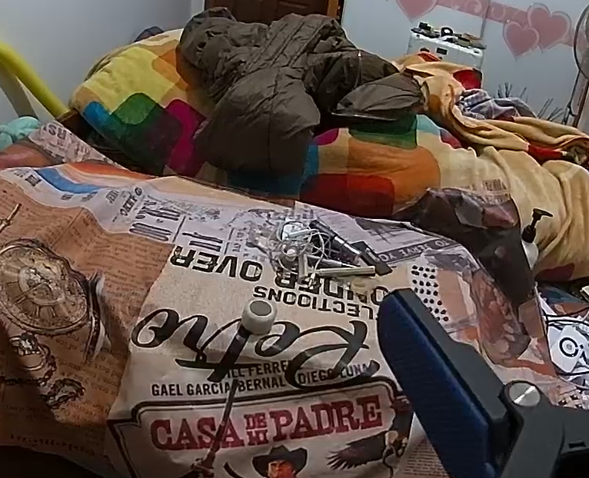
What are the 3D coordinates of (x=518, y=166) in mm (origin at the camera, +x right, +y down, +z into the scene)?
(496, -134, 941)

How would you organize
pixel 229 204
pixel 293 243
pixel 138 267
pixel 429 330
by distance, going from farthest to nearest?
pixel 229 204, pixel 293 243, pixel 138 267, pixel 429 330

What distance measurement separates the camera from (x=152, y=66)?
1.001 meters

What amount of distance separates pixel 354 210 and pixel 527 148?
48.9cm

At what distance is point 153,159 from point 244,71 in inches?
10.79

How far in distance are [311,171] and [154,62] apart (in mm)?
477

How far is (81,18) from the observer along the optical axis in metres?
1.698

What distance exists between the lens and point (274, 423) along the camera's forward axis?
1.633 ft

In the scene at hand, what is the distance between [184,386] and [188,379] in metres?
0.011

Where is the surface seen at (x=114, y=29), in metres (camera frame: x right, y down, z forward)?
(-0.846, -1.011, 1.996)

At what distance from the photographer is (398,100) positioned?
89.3 centimetres

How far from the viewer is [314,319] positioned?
0.570m

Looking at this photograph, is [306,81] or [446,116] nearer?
[306,81]

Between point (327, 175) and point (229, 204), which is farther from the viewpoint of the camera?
point (327, 175)

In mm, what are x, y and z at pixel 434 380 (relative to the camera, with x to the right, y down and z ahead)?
(32, 31, 97)

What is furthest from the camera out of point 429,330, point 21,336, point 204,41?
point 204,41

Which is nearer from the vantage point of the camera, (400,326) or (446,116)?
(400,326)

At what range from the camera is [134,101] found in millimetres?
956

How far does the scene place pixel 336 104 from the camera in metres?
0.911

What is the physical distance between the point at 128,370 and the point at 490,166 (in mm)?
794

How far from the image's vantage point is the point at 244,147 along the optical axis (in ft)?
2.538

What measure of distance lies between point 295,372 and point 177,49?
2.846 ft

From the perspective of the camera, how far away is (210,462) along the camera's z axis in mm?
472
